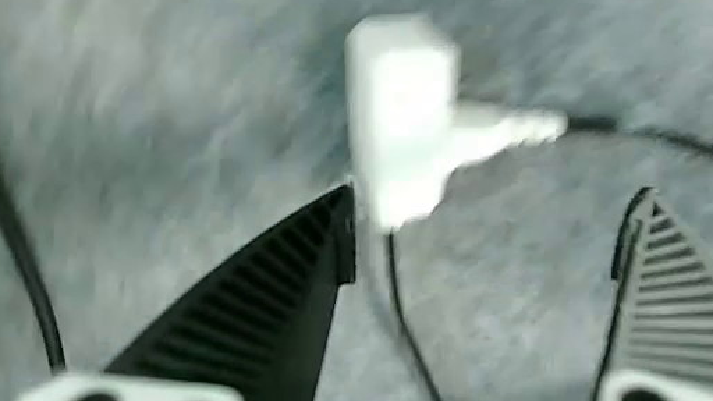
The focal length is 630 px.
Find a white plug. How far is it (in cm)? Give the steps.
Location: (411, 135)
Endpoints: (376, 17), (465, 165)
Apparent span = √((465 − 376)² + (165 − 17)²) = 173 px
Actual span ≈ 5.0 cm
Depth = focal length × actual span / apparent span = 630 × 5.0 / 173 = 18.2 cm
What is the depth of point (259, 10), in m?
0.174
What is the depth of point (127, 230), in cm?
20.8
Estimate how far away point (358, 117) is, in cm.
18.2
